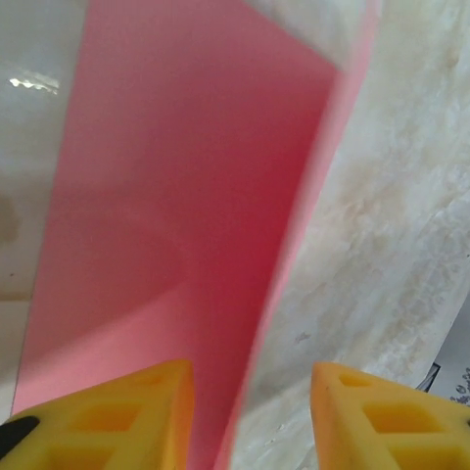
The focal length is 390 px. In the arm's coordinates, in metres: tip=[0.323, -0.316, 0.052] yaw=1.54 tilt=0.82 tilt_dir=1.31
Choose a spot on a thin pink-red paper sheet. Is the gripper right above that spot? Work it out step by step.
Thin pink-red paper sheet: at (196, 156)
Where the gripper would land: (166, 305)
Error right in the image ≈ 0.016 m
Error up in the image ≈ 0.043 m
Image right, in the arm's axes = (cos(yaw), sin(yaw)) = (cos(1.54), sin(1.54)) = (0.031, 1.000)
Image up, in the arm's axes = (-sin(yaw), cos(yaw)) = (-1.000, 0.031)
Move = error right * image right + error up * image up = 0.016 * (0.031, 1.000) + 0.043 * (-1.000, 0.031) = (-0.043, 0.017) m
Goal = tip + move = (0.323, -0.316) + (-0.043, 0.017) = (0.280, -0.299) m
Length of the move = sqrt((-0.043)^2 + 0.017^2) = 0.046 m
Lined up (within 0.02 m)? 0.046 >= 0.02, so no
